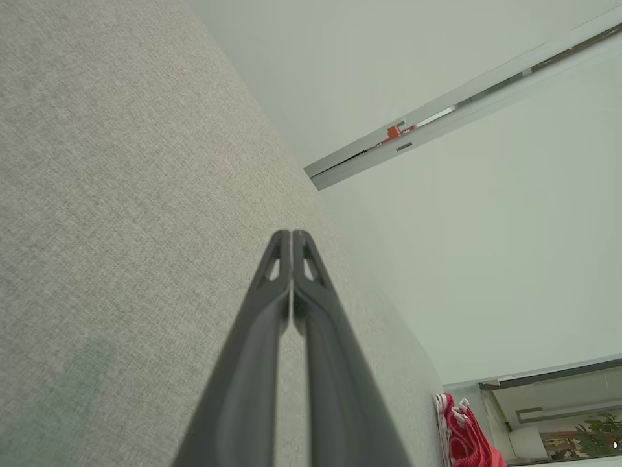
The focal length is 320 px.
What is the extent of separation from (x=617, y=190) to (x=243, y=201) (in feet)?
2.888

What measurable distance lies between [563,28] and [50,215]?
785 mm

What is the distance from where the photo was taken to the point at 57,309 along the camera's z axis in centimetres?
12.7

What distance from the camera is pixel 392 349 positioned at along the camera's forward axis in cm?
47.5

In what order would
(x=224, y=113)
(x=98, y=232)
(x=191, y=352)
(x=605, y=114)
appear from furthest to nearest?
1. (x=605, y=114)
2. (x=224, y=113)
3. (x=191, y=352)
4. (x=98, y=232)

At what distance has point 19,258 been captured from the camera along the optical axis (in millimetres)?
119

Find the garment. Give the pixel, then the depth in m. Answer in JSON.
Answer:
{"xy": [466, 435], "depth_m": 0.516}

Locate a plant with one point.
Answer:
(612, 437)

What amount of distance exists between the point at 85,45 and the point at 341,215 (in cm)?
70.2

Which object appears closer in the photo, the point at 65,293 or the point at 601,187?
the point at 65,293

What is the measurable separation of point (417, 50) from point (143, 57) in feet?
1.783

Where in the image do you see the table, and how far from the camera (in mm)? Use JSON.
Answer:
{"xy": [28, 194], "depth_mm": 128}

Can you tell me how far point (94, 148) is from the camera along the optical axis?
16.3 cm

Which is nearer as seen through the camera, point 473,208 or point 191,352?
point 191,352

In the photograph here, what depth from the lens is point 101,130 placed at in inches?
6.68

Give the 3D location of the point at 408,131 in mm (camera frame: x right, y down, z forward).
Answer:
(211, -223, 700)

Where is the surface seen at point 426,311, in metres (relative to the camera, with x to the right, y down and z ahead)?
(0.358, 0.243, 1.033)

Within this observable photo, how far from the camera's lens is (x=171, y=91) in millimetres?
236

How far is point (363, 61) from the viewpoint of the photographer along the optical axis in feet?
2.028

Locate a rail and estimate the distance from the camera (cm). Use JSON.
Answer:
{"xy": [450, 117], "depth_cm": 67.5}

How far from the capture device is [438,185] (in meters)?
0.769
